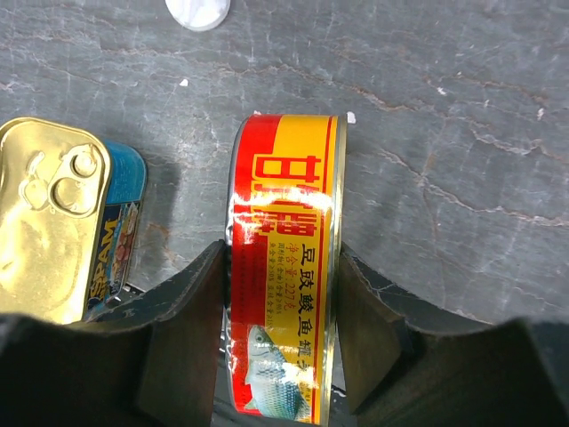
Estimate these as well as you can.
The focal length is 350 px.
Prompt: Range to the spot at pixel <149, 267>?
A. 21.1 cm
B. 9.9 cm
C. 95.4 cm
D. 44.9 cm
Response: A. 21.1 cm

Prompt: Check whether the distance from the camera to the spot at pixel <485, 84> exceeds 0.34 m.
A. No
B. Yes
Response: A. No

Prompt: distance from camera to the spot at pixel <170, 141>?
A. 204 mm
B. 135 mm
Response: A. 204 mm

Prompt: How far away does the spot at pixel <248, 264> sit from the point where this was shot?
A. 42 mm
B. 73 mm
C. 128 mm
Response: C. 128 mm

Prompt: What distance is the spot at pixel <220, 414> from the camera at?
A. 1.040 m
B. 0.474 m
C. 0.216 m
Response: C. 0.216 m

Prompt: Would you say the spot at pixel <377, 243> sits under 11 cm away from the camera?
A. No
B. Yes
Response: A. No

